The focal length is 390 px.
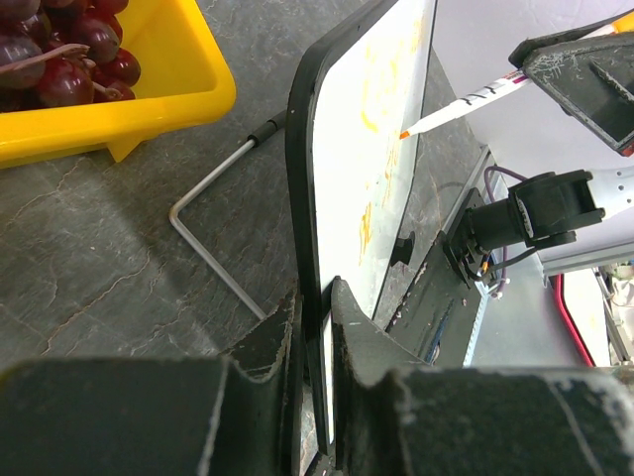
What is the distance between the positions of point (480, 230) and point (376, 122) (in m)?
0.407

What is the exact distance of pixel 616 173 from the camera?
1.501 feet

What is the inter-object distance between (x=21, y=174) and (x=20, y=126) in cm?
6.4

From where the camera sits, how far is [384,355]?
0.079 m

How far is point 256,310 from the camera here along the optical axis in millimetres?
245

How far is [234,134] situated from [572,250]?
785mm

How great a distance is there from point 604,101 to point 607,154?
1.922 feet

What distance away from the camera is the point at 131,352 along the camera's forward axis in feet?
0.604

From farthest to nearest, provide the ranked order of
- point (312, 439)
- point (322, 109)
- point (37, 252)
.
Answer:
1. point (312, 439)
2. point (37, 252)
3. point (322, 109)

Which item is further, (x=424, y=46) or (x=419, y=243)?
(x=419, y=243)

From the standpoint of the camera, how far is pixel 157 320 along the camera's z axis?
0.198m

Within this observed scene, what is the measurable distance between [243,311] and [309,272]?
0.132 meters

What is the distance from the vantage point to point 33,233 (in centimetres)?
16.8

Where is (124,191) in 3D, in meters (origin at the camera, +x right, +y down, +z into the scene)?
(-0.105, -0.025, 0.204)

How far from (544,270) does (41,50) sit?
2.976ft

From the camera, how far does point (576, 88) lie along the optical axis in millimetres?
220

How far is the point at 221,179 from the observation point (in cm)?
25.4

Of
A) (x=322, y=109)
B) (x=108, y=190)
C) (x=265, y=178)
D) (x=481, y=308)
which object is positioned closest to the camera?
(x=322, y=109)

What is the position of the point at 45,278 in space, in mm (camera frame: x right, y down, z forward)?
(-121, 17, 167)

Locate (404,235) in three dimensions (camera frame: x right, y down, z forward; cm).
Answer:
(8.8, -0.4, 41.9)

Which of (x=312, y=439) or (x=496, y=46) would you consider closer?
(x=312, y=439)

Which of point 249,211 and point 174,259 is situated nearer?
point 174,259

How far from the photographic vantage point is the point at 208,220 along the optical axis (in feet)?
0.781
